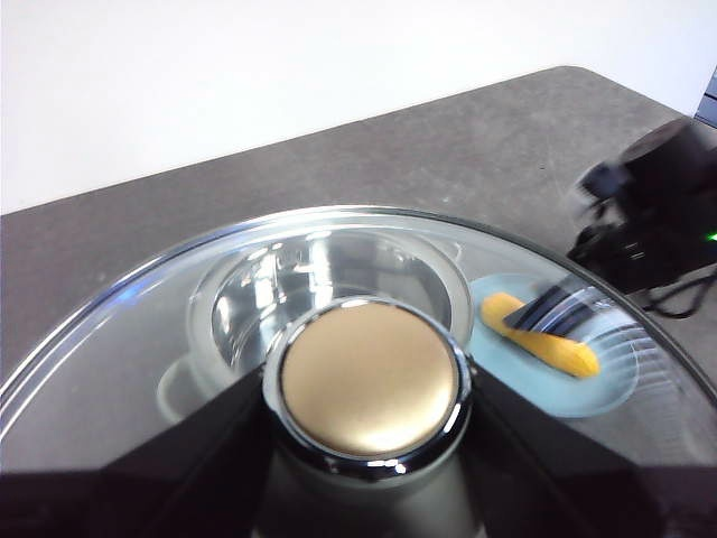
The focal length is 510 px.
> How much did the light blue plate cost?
I can't tell the plate's price from a photo.
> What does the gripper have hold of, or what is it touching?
The knob of a clear lid
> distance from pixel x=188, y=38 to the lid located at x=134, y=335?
~65.4 cm
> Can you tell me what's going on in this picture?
A clear lid with a tan-topped knob is seen up close in front of a shiny metal pot on a dark grey surface, with a long yellow item on a light blue plate and a black device off to the right.
